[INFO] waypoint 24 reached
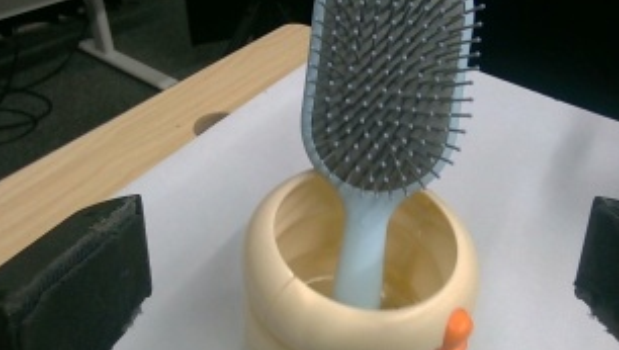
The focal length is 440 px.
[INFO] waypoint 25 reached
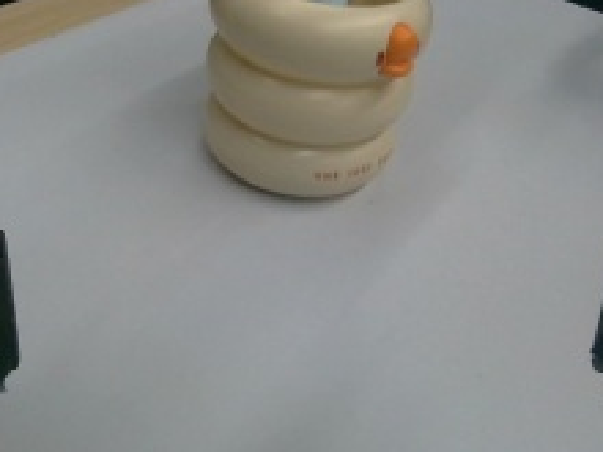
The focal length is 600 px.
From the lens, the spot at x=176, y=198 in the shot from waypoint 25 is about 0.29 m away.
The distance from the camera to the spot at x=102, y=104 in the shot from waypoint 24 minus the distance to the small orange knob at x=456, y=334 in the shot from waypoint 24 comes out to 1.34 m.
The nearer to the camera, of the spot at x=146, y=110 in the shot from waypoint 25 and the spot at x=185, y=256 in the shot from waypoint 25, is the spot at x=185, y=256 in the shot from waypoint 25.
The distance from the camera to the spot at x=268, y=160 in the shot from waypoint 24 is 0.37 m.
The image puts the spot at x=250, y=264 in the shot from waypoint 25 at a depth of 0.27 m.
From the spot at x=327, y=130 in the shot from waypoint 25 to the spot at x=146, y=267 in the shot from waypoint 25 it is 0.10 m.
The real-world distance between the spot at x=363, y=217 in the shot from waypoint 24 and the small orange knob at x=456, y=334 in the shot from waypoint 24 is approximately 0.06 m.
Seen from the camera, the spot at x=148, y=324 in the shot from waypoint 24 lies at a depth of 0.25 m.
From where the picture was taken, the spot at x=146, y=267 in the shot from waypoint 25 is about 0.25 m away.
